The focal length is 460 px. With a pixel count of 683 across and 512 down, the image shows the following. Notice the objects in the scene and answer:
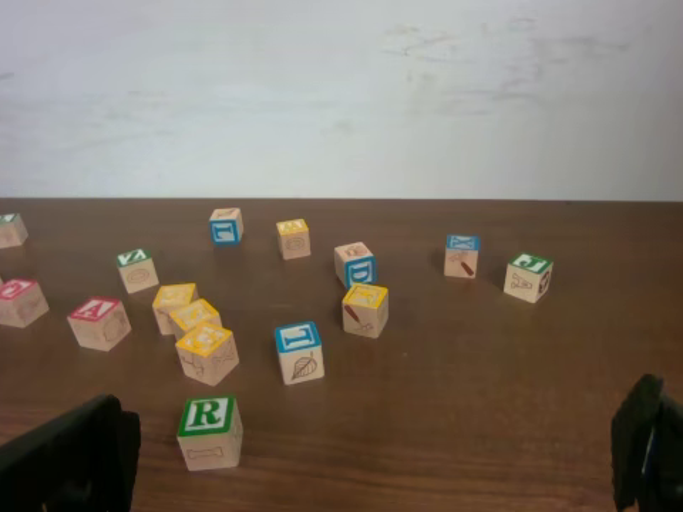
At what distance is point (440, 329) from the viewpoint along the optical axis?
386 millimetres

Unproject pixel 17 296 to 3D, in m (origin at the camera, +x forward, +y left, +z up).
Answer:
(0.410, 0.285, -0.036)

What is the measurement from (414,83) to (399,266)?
9.46 inches

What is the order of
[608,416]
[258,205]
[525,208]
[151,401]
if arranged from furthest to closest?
1. [258,205]
2. [525,208]
3. [151,401]
4. [608,416]

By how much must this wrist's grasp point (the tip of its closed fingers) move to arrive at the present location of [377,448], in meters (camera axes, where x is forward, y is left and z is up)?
(0.192, -0.021, -0.086)

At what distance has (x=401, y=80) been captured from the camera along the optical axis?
562mm

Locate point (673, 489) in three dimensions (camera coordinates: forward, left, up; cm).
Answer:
(7.7, -5.7, -4.0)

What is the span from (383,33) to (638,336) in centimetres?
41.6

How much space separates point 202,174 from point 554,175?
477 millimetres

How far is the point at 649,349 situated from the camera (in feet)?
1.16

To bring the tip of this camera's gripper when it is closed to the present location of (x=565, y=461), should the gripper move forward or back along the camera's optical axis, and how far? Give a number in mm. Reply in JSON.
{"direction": "forward", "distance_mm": 177}

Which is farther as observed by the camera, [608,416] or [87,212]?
[87,212]

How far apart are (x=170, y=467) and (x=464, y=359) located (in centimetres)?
21.7

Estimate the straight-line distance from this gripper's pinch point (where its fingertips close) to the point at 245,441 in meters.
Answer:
0.23

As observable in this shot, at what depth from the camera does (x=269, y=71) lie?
57.6cm

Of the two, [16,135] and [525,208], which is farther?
[16,135]

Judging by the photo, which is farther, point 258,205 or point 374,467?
point 258,205

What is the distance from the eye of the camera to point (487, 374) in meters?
0.34

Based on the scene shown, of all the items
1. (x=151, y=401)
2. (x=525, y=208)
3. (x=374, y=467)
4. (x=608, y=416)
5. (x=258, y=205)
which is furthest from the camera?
(x=258, y=205)

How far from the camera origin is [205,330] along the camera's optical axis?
1.149 ft

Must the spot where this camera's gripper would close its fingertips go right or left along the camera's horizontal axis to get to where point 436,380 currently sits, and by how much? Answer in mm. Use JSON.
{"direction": "right", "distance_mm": 67}

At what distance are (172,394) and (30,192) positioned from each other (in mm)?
540

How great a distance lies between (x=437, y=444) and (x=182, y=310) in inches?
8.46

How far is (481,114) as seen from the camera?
57.0 centimetres

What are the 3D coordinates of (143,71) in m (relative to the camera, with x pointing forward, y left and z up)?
(0.593, 0.254, 0.236)

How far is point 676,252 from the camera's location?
0.48 meters

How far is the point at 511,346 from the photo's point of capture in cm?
36.4
